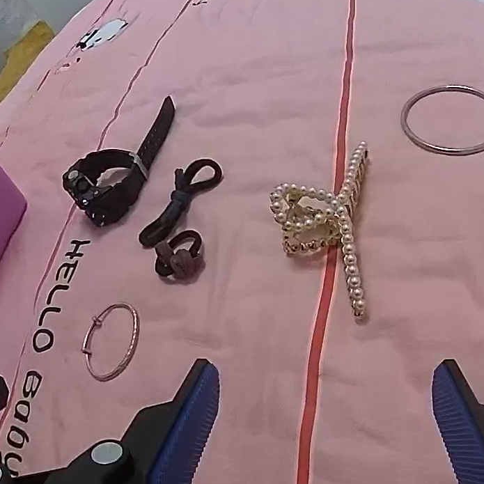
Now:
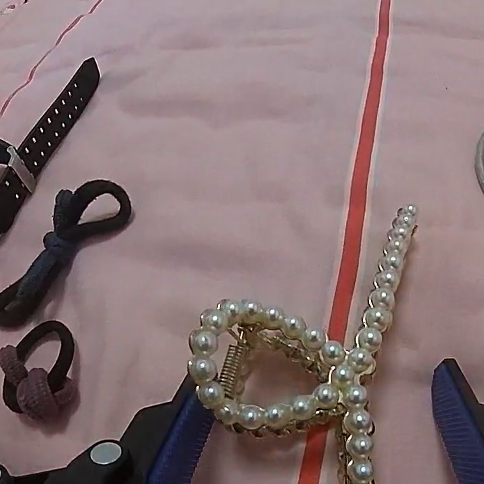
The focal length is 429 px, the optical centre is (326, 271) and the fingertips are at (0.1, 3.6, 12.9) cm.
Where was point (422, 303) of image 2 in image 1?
[374, 185]
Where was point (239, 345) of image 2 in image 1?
[291, 214]
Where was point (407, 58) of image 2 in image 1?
[364, 71]
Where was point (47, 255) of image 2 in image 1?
[175, 202]
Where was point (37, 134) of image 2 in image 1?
[146, 144]
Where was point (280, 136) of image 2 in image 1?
[298, 125]
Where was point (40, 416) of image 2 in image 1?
[185, 271]
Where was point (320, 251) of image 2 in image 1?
[326, 174]
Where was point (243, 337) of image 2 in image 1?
[293, 209]
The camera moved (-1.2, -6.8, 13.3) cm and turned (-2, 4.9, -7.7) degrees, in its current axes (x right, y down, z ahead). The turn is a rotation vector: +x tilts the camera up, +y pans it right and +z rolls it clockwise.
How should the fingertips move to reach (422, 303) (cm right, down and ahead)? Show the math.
Match in image 1: (374, 185)
Lens distortion: small
Without the rotation = (374, 185) rotated by (2, -4.9, 7.7) degrees = (350, 175)
Disparity in y = 175 - 303 = -128 px
Pixels from centre = 175 - 271 = -96 px
Depth = (focal length * move down - pixels from centre * move ahead) / disparity = (429 * (-6.8) - (-96) * 13.3) / (-128) = (-2917.2 - (-1276.8)) / (-128) = -1640.4 / (-128) = 12.8 cm
Right of the camera = (x - centre x) * depth / focal length = (422 - 326) * 12.8 / 429 = 2.9 cm
Down from the camera = (y - centre y) * depth / focal length = (303 - 271) * 12.8 / 429 = 1.0 cm
From the fingertips = (right, down, depth) - fingertips = (2.9, 1.0, 12.8) - (0.1, 3.6, 12.9) = (2.8, -2.6, -0.1) cm
Between the fingers? no
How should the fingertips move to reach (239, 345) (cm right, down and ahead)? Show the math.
Match in image 1: (291, 214)
Lens distortion: small
Without the rotation = (291, 214) rotated by (2, -4.9, 7.7) degrees = (263, 191)
Disparity in y = 191 - 345 = -154 px
Pixels from centre = 191 - 271 = -80 px
Depth = (focal length * move down - pixels from centre * move ahead) / disparity = (429 * (-6.8) - (-80) * 13.3) / (-154) = (-2917.2 - (-1064)) / (-154) = -1853.2 / (-154) = 12.0 cm
Right of the camera = (x - centre x) * depth / focal length = (239 - 326) * 12.0 / 429 = -2.4 cm
Down from the camera = (y - centre y) * depth / focal length = (345 - 271) * 12.0 / 429 = 2.1 cm
From the fingertips = (right, down, depth) - fingertips = (-2.4, 2.1, 12.0) - (0.1, 3.6, 12.9) = (-2.5, -1.5, -0.9) cm
Between the fingers? maybe
